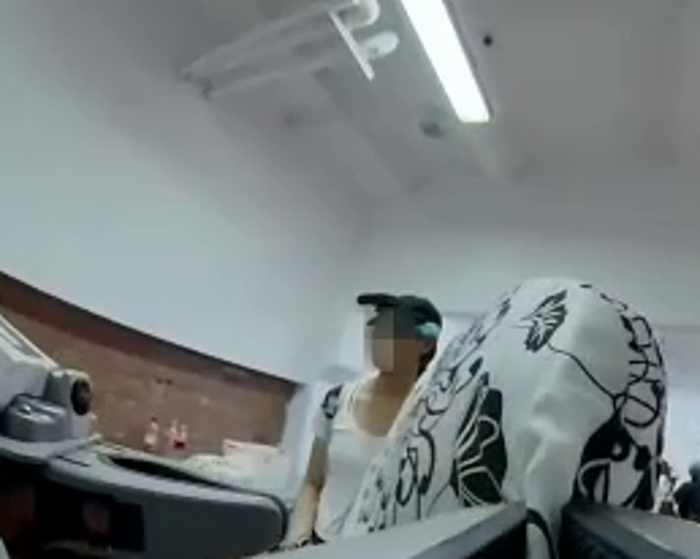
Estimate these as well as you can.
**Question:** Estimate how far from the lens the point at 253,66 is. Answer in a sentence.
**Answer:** Along the camera's viewing axis, the point at 253,66 is 2.39 metres out.

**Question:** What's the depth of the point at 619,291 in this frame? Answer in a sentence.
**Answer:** The depth of the point at 619,291 is 2.32 metres.

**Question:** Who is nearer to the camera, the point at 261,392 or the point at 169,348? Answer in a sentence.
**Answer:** Comparing the point at 261,392 with the point at 169,348, the nearer to the camera is the point at 169,348.

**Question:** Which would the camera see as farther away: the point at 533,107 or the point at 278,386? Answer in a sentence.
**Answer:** Of the point at 533,107 and the point at 278,386, the more remote from the camera is the point at 278,386.

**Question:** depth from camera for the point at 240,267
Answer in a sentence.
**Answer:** In camera coordinates, the point at 240,267 has a depth of 2.96 metres.

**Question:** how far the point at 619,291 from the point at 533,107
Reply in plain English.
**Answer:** Straight-line distance, the point at 619,291 to the point at 533,107: 1.45 metres.

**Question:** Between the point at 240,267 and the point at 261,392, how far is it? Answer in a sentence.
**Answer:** The distance of the point at 261,392 from the point at 240,267 is about 0.96 metres.

